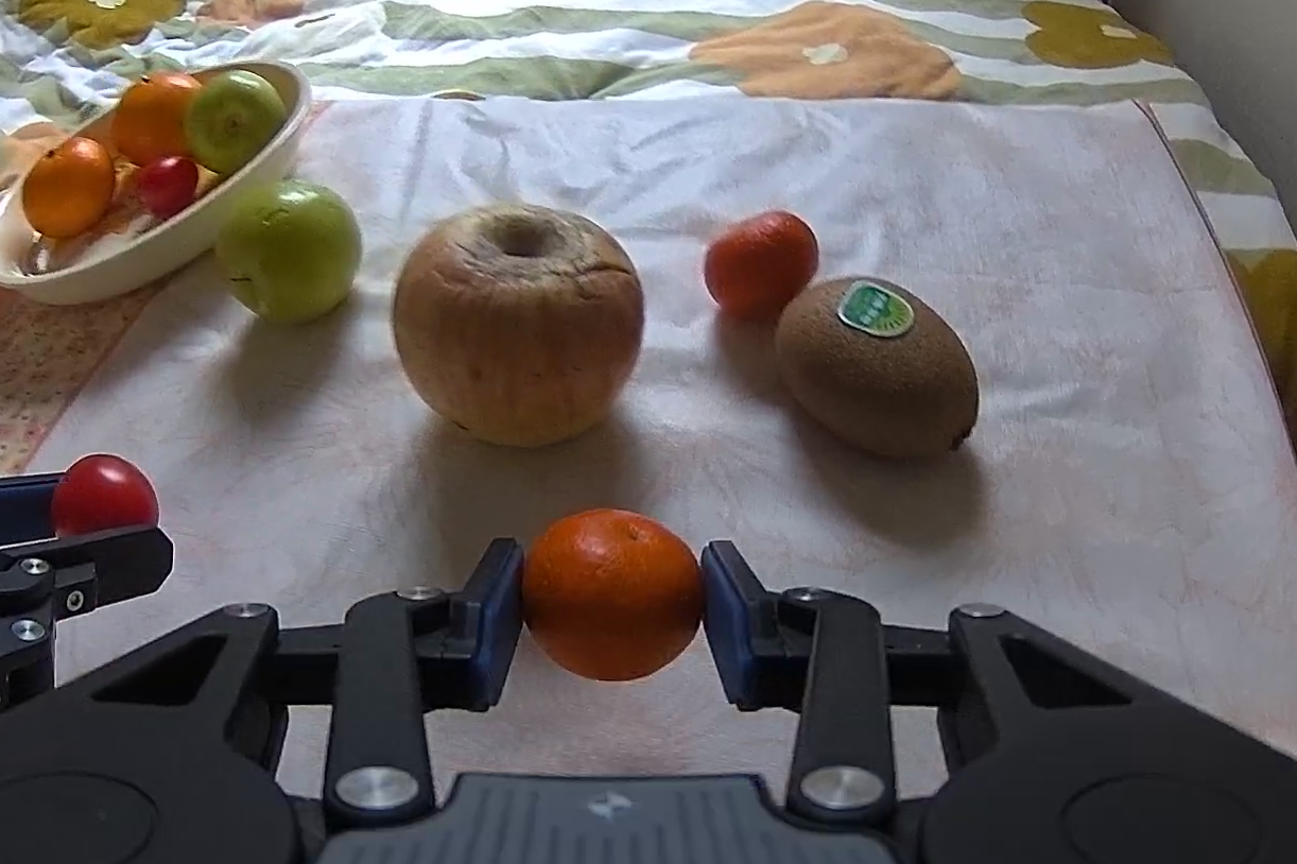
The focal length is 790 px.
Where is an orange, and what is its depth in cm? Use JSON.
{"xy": [610, 592], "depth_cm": 12.4}
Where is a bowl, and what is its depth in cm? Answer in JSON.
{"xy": [116, 262], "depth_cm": 28.4}
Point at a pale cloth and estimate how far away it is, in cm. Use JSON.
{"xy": [1124, 497], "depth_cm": 19.7}
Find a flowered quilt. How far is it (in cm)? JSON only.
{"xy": [764, 3], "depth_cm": 88.9}
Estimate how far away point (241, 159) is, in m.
0.346
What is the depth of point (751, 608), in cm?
10.6
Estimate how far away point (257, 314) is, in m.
0.296
